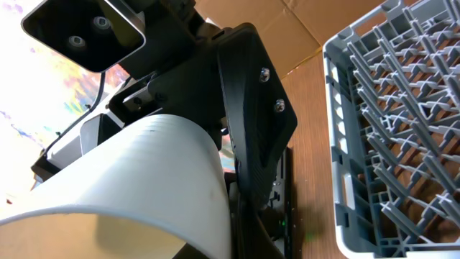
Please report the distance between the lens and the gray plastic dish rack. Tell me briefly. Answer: Around 364 mm.
